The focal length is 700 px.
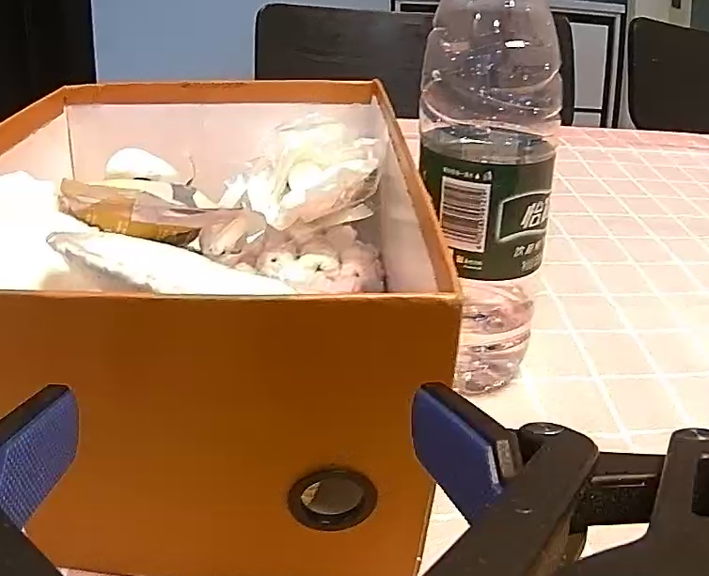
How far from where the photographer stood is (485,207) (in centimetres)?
27.5

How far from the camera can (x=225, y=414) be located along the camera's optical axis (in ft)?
0.602

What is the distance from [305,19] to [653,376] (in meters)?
0.623

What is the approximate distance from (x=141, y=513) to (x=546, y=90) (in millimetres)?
211

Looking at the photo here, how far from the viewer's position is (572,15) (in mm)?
1981

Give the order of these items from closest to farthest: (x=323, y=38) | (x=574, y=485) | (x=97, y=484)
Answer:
(x=574, y=485)
(x=97, y=484)
(x=323, y=38)

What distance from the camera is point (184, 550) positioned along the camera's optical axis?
0.210m

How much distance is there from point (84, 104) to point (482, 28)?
10.86 inches

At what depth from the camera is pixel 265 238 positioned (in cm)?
32.3

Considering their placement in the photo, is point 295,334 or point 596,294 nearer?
point 295,334

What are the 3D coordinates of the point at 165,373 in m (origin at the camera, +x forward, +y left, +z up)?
(0.177, 0.048, -0.023)

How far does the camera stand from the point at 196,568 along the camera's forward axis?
0.214 meters

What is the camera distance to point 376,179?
1.135 ft

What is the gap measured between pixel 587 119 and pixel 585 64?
0.176 meters

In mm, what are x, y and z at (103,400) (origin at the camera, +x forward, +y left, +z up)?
(181, 67, -32)

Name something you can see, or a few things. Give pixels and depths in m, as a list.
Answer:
- orange cardboard box (148, 411): 0.183 m

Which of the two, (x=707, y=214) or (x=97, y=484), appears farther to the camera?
(x=707, y=214)

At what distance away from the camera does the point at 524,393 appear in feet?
1.086
